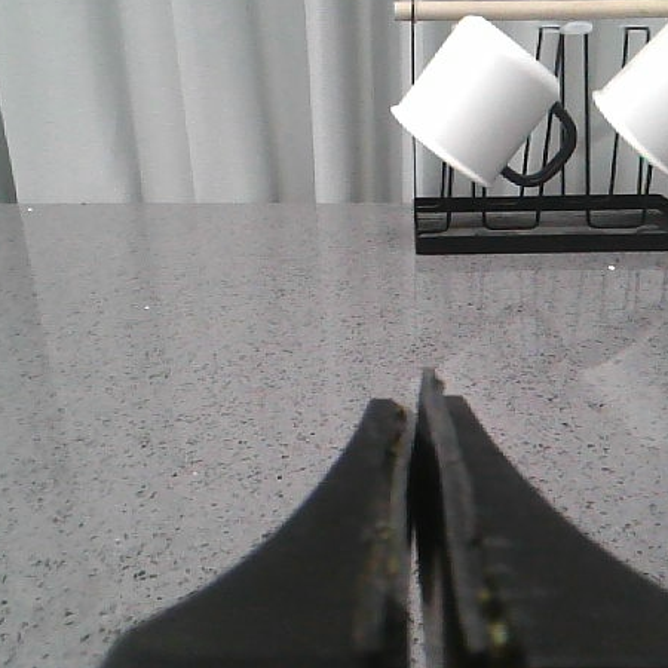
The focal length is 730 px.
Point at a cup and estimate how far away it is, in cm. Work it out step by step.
Location: (475, 104)
Endpoints: (429, 62), (561, 165)
Apparent size = sqrt((561 - 429)^2 + (165 - 62)^2) = 167 px
Physical size ≈ 12.2 cm
Depth = focal length * physical size / apparent size = 730 * 12.2 / 167 = 53.3 cm
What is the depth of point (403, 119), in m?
0.504
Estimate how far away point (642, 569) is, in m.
0.238
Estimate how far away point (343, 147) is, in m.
0.693
